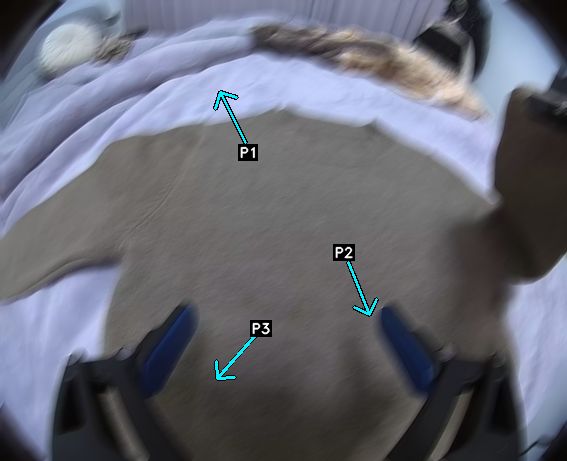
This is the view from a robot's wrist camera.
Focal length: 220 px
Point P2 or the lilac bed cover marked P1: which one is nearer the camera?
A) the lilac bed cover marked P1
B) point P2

B

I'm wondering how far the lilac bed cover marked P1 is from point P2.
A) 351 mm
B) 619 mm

A

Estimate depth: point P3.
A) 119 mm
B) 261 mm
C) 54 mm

A

